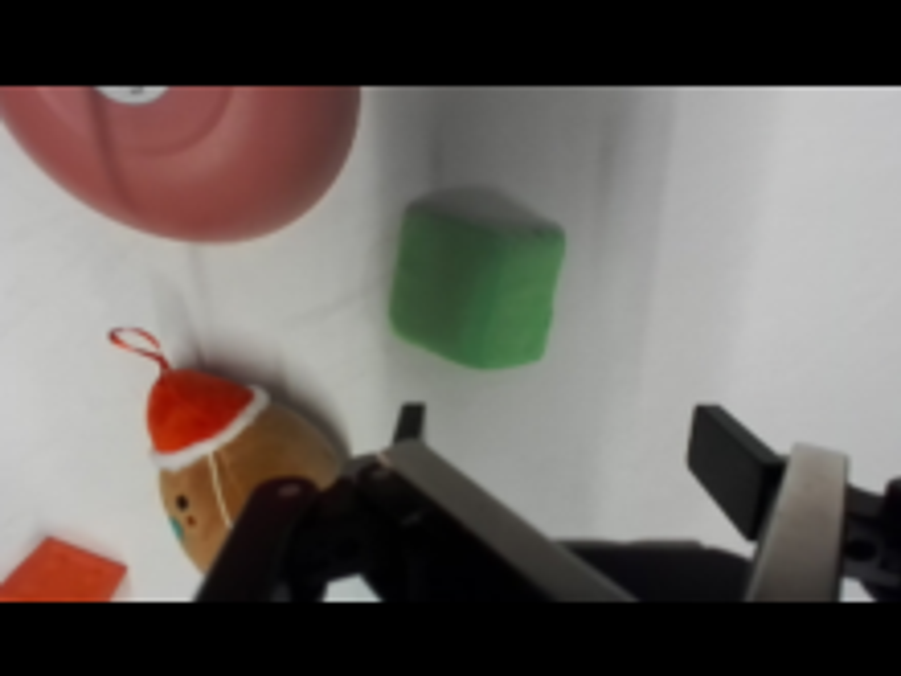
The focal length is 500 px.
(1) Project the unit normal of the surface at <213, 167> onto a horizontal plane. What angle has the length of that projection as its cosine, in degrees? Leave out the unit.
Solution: 61
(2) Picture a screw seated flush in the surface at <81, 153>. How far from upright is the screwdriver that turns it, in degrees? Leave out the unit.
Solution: 24
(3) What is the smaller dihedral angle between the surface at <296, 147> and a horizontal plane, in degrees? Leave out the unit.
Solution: 47
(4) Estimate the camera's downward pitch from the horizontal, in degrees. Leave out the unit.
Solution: 73
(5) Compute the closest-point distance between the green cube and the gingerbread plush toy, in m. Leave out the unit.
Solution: 0.071
